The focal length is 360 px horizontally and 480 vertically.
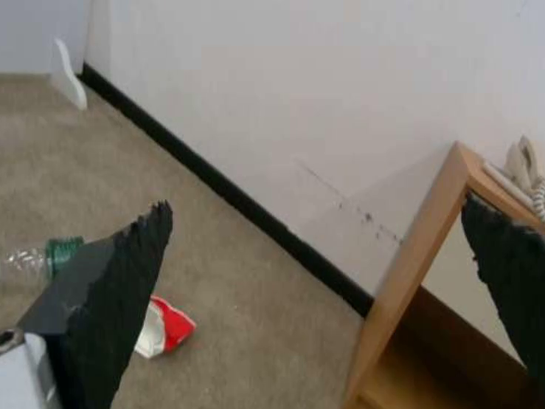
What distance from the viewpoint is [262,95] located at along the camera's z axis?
3.292ft

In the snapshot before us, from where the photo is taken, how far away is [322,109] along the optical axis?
94.3 centimetres

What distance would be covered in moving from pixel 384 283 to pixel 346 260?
12.1 cm

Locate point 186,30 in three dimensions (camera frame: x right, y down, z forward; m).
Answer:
(-0.244, -0.376, 1.055)

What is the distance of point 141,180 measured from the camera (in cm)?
99.6

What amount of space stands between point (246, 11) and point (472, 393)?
92.2cm

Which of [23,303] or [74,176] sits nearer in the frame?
[23,303]

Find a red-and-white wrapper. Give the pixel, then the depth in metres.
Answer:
(166, 328), 0.649 metres

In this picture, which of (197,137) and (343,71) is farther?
(197,137)

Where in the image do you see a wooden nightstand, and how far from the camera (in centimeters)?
[415,261], 66.2 centimeters

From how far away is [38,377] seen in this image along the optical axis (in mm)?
66

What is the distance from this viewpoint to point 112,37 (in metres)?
1.171

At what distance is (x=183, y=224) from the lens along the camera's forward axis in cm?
94.4

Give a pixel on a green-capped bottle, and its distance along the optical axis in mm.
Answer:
[24,261], 619 mm

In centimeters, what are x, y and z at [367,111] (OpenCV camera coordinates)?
(24.2, -17.6, 89.5)

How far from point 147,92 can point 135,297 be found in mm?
1159

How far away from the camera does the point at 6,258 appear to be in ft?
2.144

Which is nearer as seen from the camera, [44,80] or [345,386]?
[345,386]

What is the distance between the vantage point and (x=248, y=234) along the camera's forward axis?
3.403 feet

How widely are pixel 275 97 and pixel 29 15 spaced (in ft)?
2.296
